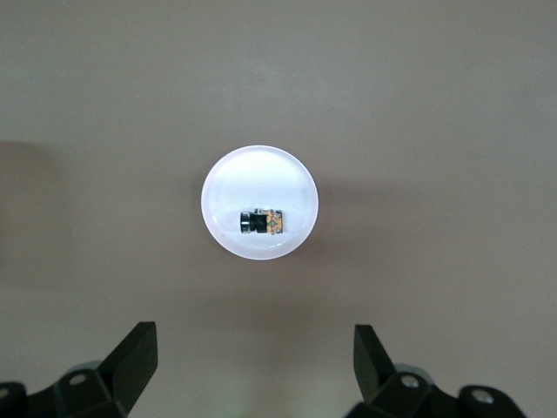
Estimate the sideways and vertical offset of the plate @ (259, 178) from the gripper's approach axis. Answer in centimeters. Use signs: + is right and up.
-1.9, 6.6
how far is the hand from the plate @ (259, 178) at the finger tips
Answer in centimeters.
38.8
